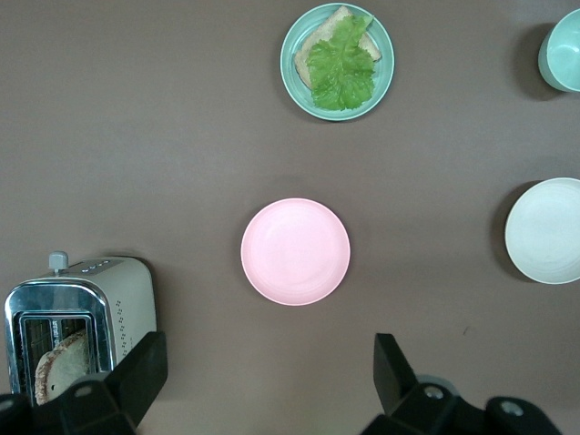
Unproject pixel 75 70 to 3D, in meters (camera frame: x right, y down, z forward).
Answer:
(-0.389, -0.266, 0.639)

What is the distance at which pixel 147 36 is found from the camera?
2.079ft

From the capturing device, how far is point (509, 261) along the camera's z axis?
2.206 ft

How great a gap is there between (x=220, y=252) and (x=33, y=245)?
0.358 meters

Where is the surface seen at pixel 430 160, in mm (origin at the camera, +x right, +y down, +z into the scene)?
(261, -106, 655)

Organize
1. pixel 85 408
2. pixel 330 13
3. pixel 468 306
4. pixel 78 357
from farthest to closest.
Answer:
pixel 468 306, pixel 330 13, pixel 78 357, pixel 85 408

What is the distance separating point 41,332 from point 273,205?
0.411 metres

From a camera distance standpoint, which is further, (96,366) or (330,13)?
(330,13)

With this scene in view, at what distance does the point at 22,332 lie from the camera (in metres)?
0.508

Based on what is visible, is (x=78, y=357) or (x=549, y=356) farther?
(x=549, y=356)

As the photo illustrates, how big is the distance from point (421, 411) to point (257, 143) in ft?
1.959

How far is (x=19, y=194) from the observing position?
0.660 meters

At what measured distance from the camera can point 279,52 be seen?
637 millimetres

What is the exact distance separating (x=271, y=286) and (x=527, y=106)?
580 mm

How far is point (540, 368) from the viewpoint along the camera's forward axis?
2.276 feet

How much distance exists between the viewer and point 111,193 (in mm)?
660

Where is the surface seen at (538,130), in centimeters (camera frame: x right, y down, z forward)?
(46.3, -16.2, 65.0)

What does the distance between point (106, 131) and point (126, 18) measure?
0.665ft

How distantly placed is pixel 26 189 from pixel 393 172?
688 mm

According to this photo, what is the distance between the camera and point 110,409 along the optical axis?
93 millimetres

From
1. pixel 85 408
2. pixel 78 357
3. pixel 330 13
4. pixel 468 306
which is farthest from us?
pixel 468 306

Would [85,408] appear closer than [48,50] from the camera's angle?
Yes

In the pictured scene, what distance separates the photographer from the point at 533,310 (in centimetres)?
68.2
